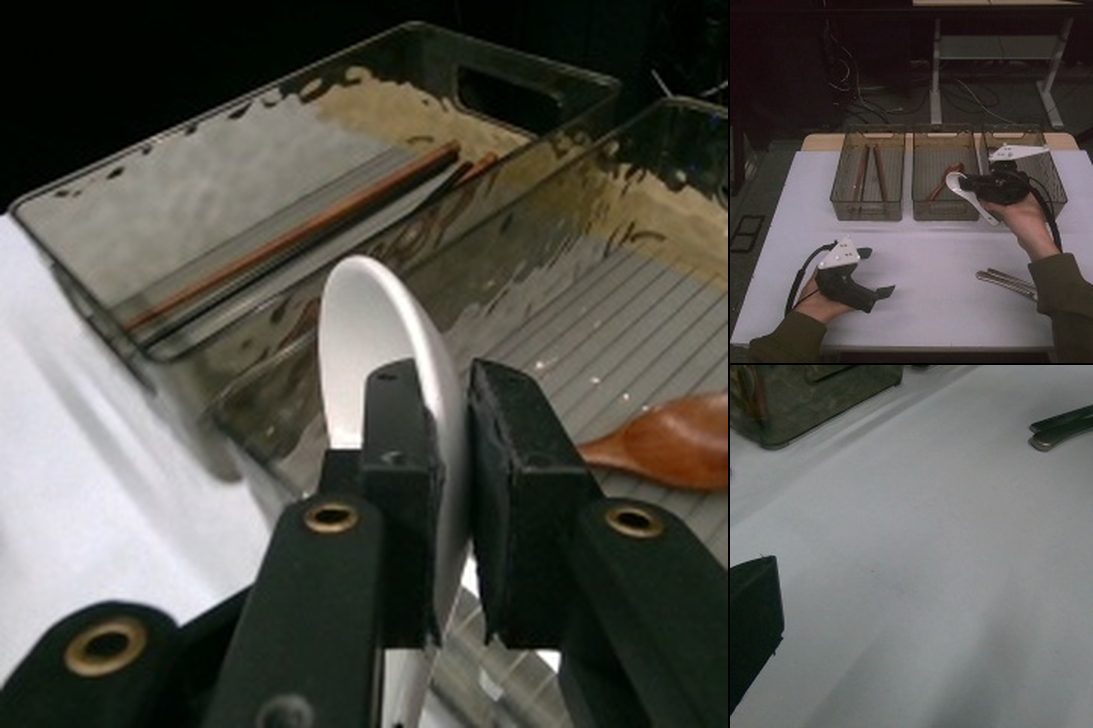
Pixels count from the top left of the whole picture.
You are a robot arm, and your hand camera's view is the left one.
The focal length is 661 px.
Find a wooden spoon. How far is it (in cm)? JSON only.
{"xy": [695, 441], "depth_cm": 23.9}
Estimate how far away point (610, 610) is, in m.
0.061
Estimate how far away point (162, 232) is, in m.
0.364
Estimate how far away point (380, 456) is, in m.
0.077
